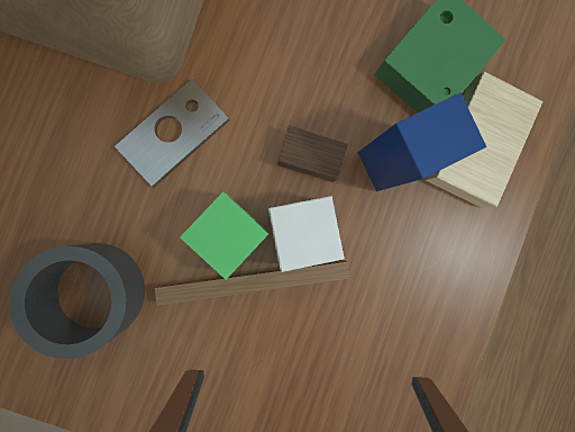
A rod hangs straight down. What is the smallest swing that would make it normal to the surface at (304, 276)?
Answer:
around 0 deg
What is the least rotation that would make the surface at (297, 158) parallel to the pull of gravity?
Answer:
around 90 deg
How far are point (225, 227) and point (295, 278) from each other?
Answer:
around 9.6 cm
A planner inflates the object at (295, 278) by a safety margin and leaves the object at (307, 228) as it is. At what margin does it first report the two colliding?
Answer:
around 0.5 cm
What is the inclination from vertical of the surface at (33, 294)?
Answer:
around 0 deg
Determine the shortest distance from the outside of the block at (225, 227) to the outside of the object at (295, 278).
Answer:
around 0.5 cm
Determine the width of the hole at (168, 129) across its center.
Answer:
around 2.8 cm
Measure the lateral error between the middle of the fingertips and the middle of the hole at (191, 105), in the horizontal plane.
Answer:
around 21.0 cm
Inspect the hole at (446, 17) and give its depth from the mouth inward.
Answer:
around 0.8 cm
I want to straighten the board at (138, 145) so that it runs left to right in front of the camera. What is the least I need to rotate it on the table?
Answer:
around 43 deg
